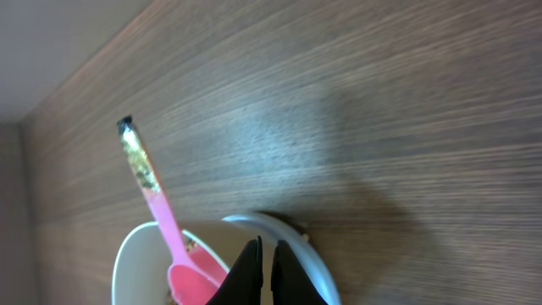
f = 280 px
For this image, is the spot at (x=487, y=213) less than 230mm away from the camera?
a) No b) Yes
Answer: b
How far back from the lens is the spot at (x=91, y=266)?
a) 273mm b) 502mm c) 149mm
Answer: b
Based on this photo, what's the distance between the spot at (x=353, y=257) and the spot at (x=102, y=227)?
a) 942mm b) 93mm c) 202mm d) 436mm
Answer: d
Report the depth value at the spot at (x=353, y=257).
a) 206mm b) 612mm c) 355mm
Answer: a
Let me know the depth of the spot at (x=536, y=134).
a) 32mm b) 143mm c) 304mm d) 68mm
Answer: b
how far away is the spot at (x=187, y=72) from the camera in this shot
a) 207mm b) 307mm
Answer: b
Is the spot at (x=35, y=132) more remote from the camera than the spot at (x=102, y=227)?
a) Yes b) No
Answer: a
